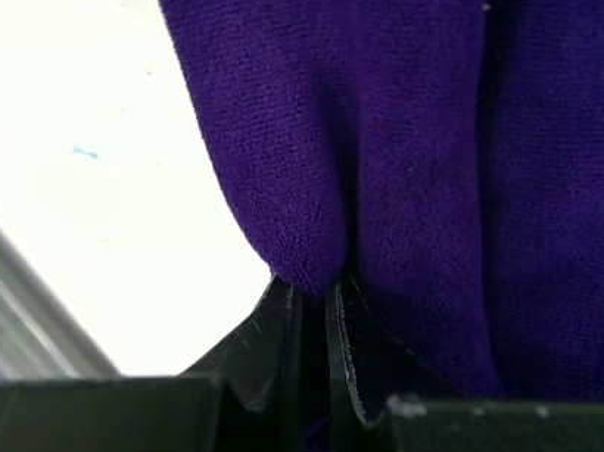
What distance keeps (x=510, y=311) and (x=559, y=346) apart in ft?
0.041

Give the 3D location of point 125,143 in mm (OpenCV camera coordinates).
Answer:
(-65, -31, 215)

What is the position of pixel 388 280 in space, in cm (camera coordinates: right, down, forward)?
(1.9, 1.2, 12.4)

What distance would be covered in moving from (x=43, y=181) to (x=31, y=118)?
0.027m

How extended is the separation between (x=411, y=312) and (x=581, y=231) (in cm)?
3.9

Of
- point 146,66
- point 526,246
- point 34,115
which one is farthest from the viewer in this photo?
point 34,115

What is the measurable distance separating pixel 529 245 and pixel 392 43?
0.052 m

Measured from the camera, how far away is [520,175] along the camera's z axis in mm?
119

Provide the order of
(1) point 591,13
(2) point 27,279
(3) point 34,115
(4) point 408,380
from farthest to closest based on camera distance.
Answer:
(2) point 27,279
(3) point 34,115
(1) point 591,13
(4) point 408,380

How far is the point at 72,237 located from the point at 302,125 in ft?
0.559

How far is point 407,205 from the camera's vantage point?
4.61 inches

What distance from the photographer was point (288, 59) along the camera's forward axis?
0.114 m

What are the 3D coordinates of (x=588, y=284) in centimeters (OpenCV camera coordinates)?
(6.0, 1.2, 12.0)

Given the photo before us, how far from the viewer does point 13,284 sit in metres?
0.293

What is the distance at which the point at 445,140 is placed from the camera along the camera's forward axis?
11.1cm

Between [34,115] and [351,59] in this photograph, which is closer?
[351,59]

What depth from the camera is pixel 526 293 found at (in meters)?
0.127

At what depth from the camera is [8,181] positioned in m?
0.270

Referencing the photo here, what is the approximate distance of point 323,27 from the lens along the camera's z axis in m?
0.113

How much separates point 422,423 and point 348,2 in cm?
9.4

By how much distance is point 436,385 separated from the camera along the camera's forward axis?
81mm

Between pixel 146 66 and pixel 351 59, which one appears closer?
pixel 351 59
